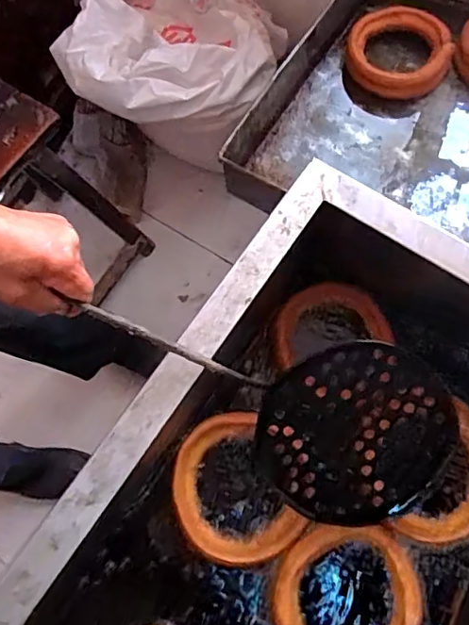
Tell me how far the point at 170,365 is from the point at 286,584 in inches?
11.65

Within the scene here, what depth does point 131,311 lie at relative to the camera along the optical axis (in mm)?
1398

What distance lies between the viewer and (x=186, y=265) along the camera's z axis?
143.6 centimetres

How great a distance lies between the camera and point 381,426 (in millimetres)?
620

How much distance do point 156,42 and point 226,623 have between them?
1.032 metres

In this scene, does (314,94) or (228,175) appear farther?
(314,94)

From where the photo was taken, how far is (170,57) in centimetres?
107.6

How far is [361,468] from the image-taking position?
63.3 centimetres

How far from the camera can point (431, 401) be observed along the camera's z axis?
1.953 feet

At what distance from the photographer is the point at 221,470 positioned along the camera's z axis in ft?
2.339

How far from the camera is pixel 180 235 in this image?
57.94 inches

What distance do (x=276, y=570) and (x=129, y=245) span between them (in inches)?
34.23

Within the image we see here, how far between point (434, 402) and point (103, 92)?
2.852 feet

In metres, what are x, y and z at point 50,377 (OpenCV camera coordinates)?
(-0.437, 0.142, 1.353)

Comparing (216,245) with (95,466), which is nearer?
(95,466)

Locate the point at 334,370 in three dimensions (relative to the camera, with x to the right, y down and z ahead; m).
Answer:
(0.108, 0.058, 0.599)

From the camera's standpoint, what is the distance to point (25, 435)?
1.273 metres

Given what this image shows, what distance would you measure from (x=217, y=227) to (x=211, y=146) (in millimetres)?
242

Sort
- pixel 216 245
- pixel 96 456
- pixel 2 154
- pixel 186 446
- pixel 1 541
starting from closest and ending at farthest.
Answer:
pixel 96 456
pixel 186 446
pixel 2 154
pixel 1 541
pixel 216 245

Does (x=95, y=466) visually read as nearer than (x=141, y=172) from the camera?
Yes

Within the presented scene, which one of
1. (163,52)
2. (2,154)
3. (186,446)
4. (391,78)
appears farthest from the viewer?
(163,52)

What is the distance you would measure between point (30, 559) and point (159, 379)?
185 millimetres

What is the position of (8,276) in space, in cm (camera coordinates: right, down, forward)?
(-18.4, -3.3, 45.0)
